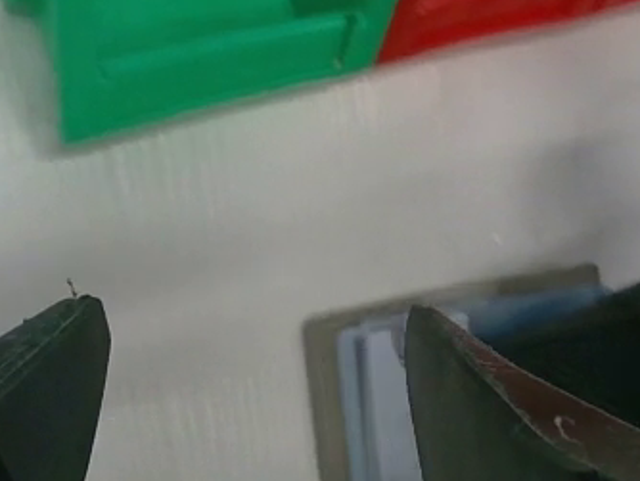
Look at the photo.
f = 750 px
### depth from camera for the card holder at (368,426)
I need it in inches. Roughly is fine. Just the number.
12

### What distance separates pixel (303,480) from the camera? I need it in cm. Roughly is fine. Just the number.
31

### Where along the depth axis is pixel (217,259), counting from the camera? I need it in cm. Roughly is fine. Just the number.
29

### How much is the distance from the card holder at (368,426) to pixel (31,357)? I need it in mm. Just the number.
229

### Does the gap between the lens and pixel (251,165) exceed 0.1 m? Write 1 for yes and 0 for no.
1

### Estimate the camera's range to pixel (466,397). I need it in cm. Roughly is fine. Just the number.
10

